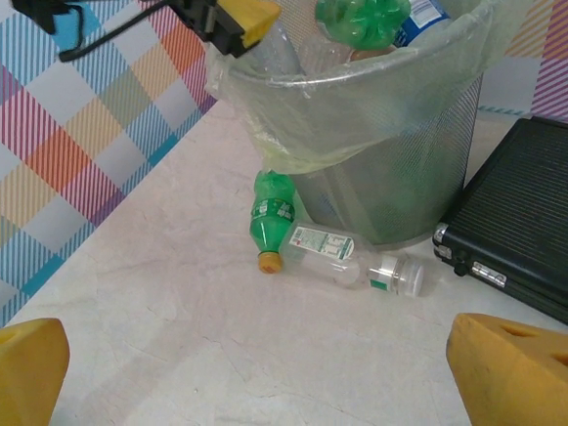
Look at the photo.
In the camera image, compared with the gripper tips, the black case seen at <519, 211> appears higher.
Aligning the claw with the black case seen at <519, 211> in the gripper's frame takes 27 cm right and 12 cm down.
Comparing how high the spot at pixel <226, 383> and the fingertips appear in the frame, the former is lower.
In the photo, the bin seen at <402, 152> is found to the right of the gripper.
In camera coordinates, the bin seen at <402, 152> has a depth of 35 cm.
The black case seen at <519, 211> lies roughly 40 cm from the fingertips.
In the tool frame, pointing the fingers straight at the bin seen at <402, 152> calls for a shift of 13 cm right and 5 cm down.
